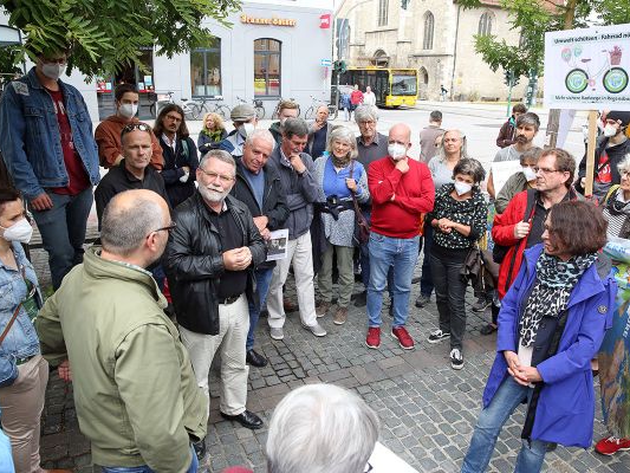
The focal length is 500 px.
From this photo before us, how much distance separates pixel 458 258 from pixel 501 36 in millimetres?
50776

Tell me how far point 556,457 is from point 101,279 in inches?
124

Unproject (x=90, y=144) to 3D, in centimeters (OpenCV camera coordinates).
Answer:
(-193, -79, 429)

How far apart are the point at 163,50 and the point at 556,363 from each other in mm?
3140

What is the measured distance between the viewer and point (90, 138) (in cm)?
430

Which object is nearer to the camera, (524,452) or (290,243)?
(524,452)

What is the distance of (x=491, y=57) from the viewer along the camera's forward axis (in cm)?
774

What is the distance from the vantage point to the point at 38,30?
6.92ft

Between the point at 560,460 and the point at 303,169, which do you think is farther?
the point at 303,169

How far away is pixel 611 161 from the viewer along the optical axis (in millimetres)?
6206

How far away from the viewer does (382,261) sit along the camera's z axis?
4.66 m

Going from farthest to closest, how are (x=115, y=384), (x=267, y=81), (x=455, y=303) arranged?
1. (x=267, y=81)
2. (x=455, y=303)
3. (x=115, y=384)

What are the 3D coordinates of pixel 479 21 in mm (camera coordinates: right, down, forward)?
(16444, -21461, 49241)

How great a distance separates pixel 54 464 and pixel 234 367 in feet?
4.14

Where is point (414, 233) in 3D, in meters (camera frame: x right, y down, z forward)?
(0.92, -0.03, 4.55)

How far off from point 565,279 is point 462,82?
168 ft

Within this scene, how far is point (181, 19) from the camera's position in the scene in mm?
2891

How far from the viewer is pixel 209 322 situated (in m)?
3.00

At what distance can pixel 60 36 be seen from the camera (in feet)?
7.20

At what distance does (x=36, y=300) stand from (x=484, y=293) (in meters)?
3.75

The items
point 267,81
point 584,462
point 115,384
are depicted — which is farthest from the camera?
point 267,81

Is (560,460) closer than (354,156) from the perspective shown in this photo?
Yes

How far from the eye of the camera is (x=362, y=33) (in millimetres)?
60187
